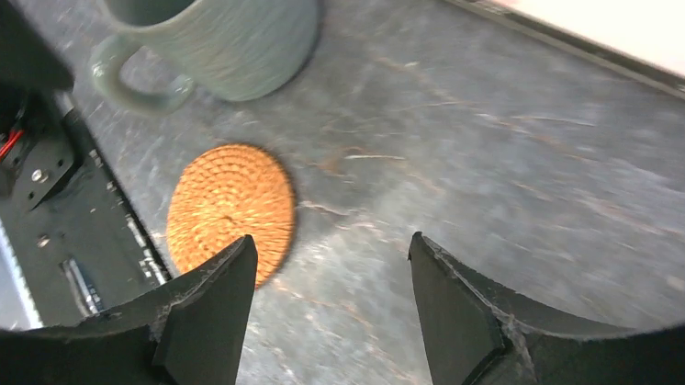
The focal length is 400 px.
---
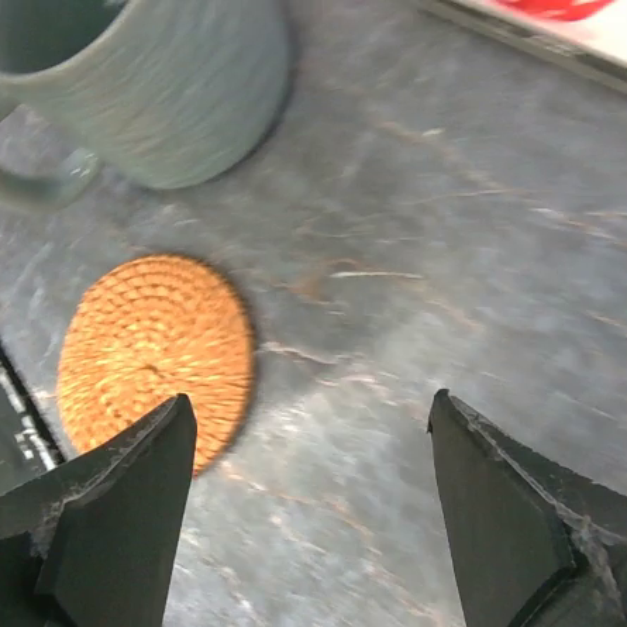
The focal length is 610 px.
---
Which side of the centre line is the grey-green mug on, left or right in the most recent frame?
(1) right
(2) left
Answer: 2
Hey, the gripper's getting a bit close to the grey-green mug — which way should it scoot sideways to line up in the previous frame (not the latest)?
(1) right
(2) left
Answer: 2
